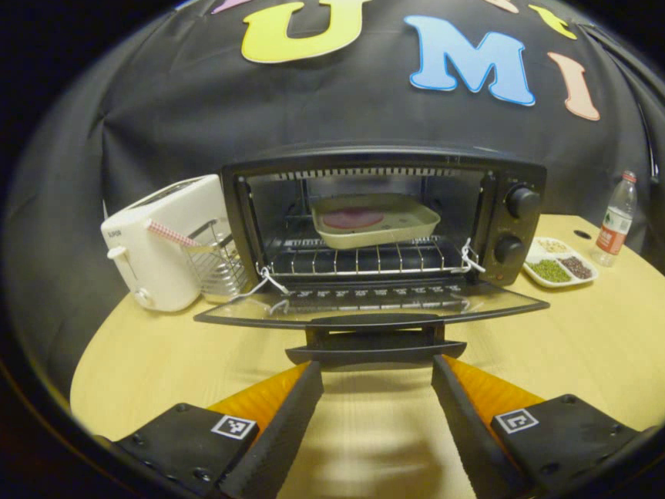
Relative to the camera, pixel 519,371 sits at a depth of 17 cm.
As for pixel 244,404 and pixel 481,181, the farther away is pixel 481,181.
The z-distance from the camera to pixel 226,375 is 22 cm.
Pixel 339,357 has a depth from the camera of 14 cm.
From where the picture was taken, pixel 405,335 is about 15 cm away.
